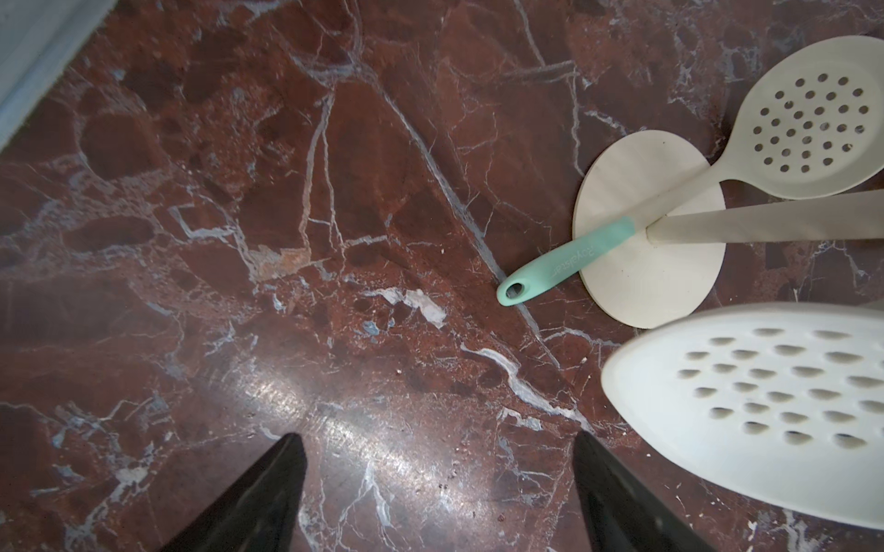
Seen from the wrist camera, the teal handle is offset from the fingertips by 6.6 centimeters right.
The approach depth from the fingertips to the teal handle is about 11.9 centimeters.
